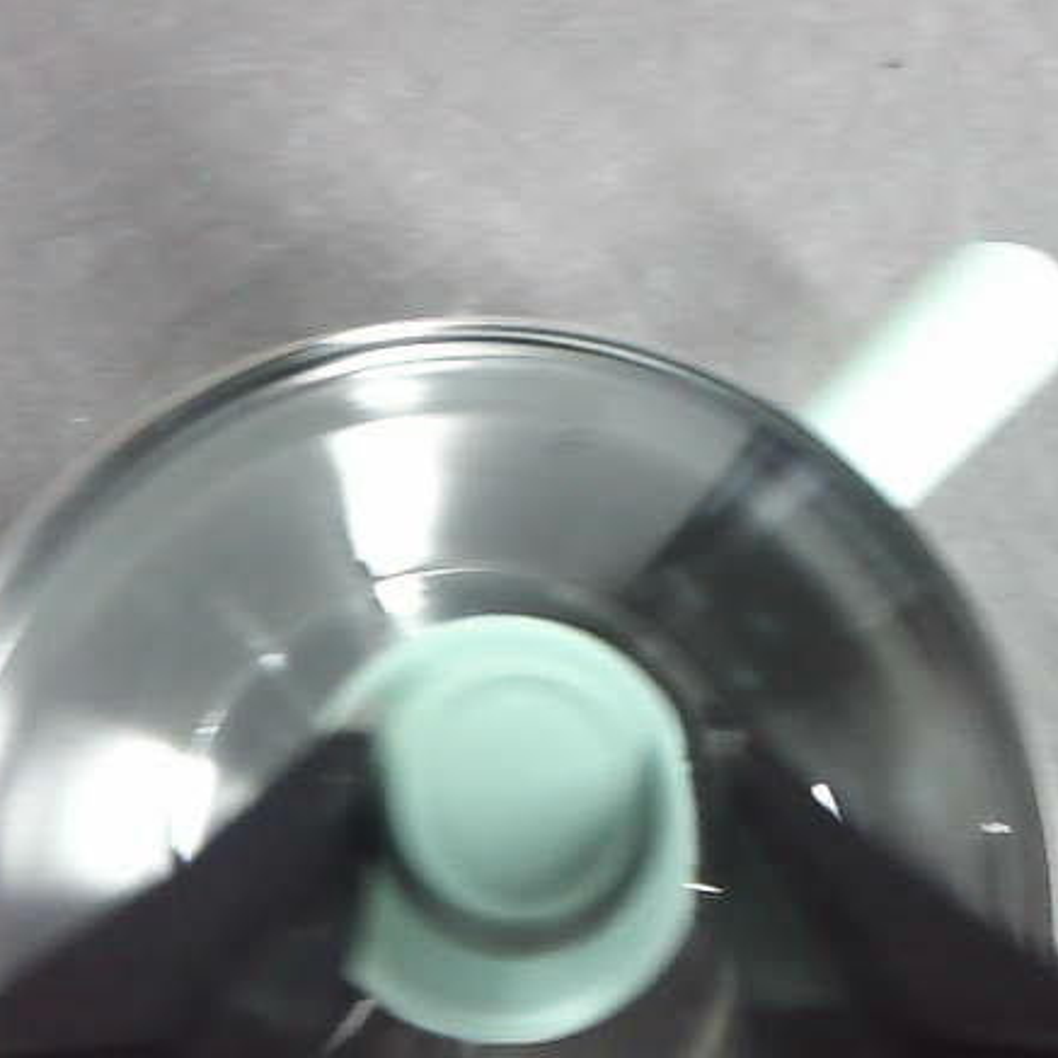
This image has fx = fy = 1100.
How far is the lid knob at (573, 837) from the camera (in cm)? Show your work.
Real span ≈ 3.3 cm
Opposite edges: (384, 818), (700, 851)
Span in pixels = √((700 − 384)² + (851 − 818)²) = 318 px
Depth = focal length × real span ÷ span in pixels = 1100 × 3.3 ÷ 318 = 11.4 cm
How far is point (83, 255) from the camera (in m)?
0.341
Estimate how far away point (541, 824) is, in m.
0.110
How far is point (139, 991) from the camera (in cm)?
7.3
